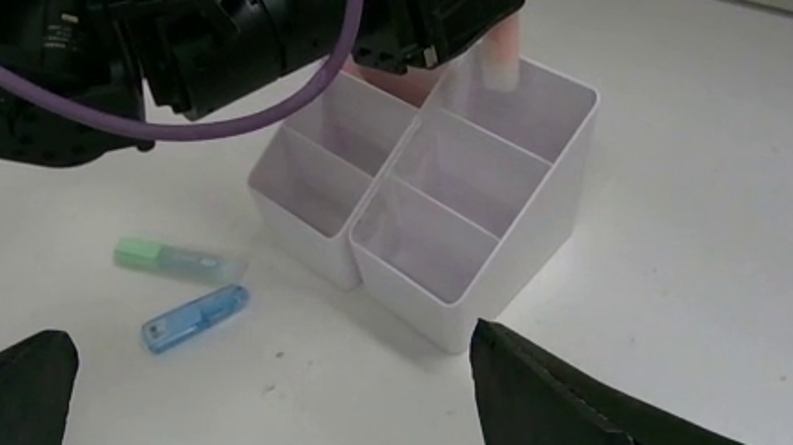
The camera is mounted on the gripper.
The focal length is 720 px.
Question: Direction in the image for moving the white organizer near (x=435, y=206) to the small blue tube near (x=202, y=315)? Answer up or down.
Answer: Down.

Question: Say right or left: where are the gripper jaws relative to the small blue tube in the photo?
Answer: Right.

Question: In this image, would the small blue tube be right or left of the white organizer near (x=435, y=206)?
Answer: Left.

